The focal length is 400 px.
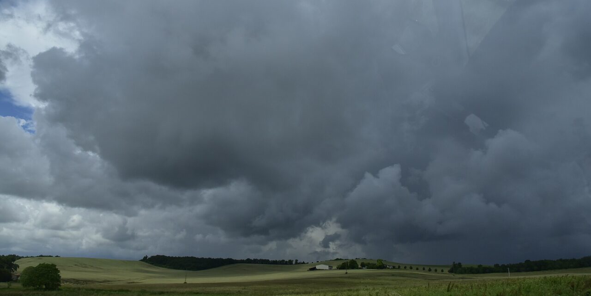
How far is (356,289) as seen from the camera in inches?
1250

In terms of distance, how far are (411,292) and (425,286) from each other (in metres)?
8.00

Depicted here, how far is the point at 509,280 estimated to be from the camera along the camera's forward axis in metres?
31.4

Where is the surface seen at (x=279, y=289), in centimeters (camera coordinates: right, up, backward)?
(-315, -2719, -7606)

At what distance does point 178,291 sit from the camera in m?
78.6

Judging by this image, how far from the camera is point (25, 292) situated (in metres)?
69.2

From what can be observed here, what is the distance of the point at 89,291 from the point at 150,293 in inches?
484

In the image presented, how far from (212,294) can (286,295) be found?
24.7m

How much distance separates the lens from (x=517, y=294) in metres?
18.7

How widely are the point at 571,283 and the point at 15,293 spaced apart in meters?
75.9

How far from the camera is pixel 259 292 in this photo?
7156cm

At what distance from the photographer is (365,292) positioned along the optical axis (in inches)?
1033

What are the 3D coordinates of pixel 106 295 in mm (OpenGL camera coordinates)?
(-32631, -25442, -68500)

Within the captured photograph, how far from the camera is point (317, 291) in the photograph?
57969 mm

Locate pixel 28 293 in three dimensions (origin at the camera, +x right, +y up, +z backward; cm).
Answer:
(-4554, -2476, -6750)

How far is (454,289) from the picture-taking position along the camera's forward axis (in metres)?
22.2

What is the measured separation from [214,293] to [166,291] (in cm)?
1483
